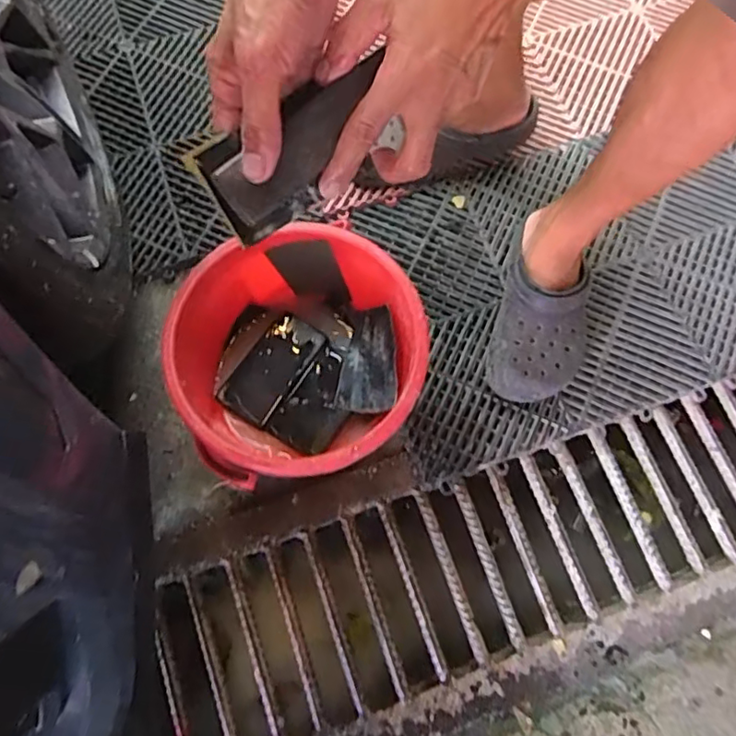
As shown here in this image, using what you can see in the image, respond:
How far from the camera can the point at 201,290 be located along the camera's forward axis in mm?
593

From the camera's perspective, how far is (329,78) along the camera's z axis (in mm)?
396

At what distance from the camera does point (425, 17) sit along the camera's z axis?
34.9cm

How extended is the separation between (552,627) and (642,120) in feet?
1.834

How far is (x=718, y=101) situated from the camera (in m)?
0.465

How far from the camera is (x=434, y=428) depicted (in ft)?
2.475

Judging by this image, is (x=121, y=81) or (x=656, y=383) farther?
(x=121, y=81)

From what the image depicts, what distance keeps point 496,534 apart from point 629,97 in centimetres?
57.2

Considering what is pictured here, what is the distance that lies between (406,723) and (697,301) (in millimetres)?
662

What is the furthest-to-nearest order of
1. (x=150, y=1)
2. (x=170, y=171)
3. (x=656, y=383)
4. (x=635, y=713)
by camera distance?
(x=150, y=1), (x=170, y=171), (x=656, y=383), (x=635, y=713)

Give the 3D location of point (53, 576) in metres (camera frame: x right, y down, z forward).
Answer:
(-0.197, 0.130, 0.372)

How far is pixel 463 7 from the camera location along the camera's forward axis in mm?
349

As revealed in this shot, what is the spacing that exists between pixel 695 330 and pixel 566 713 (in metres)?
0.511

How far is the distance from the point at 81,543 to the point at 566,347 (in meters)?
0.577

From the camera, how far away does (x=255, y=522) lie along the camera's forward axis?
2.411ft

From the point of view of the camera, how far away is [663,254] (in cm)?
83.7

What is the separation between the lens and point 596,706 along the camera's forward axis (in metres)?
0.685

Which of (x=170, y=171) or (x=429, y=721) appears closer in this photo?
(x=429, y=721)

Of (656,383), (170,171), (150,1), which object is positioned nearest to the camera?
(656,383)

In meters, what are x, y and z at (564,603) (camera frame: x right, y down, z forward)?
(0.275, 0.329, 0.832)

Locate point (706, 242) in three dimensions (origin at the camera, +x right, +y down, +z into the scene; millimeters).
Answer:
(484, -180, 852)

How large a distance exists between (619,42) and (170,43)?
724 mm

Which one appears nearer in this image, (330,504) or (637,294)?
(330,504)
